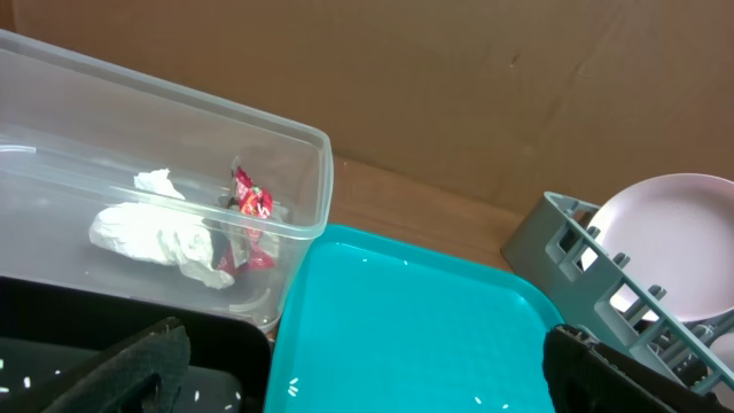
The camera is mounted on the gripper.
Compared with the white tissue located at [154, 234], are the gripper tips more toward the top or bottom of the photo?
bottom
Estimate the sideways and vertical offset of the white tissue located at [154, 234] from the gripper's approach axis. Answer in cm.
left: 16.0cm / down: 6.8cm
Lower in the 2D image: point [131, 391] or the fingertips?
point [131, 391]
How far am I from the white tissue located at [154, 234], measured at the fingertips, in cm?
24.3cm
